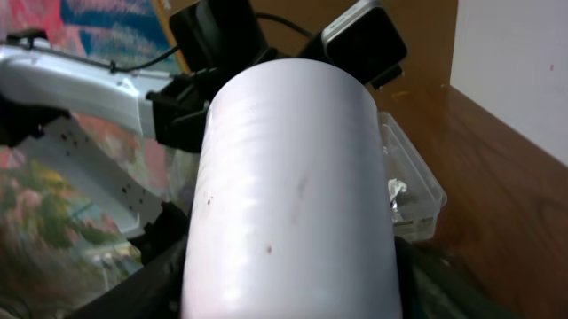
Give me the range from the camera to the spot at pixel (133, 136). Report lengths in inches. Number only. 40.6
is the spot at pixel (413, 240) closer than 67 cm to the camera Yes.
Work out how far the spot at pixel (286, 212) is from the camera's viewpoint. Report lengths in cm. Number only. 7.2
